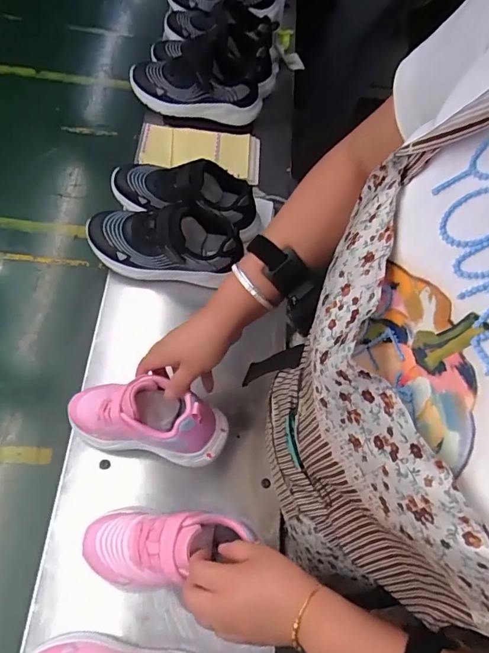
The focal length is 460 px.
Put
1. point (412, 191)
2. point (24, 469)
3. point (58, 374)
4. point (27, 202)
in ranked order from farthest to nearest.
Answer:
1. point (27, 202)
2. point (58, 374)
3. point (24, 469)
4. point (412, 191)

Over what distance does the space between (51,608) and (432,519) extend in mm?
462

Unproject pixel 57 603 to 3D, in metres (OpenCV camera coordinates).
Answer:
(-0.201, 0.298, 0.490)

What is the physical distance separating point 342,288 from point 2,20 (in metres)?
1.049

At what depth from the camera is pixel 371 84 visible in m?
1.622

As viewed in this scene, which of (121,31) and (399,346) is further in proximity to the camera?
(121,31)

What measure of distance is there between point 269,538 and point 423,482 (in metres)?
0.454

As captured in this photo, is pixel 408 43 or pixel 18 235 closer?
pixel 18 235

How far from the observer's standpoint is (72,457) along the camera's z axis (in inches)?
21.91

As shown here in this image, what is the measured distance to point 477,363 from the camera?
0.201 meters

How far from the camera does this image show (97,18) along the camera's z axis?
1090 mm

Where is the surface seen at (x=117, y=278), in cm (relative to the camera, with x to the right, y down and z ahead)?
(-18.2, -6.9, 65.3)

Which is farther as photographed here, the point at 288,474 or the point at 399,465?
the point at 288,474

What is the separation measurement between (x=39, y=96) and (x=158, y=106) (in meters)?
0.234

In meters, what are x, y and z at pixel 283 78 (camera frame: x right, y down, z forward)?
(0.076, -0.476, 0.875)

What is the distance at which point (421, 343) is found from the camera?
8.52 inches

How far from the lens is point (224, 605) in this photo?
38.3 cm

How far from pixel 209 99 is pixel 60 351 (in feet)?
1.565

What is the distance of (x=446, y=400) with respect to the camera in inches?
8.05

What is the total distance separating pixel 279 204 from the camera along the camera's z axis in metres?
0.745

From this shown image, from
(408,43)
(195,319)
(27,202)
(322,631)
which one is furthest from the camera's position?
(408,43)

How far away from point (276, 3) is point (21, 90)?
1.710 ft

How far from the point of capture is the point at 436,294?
220 mm
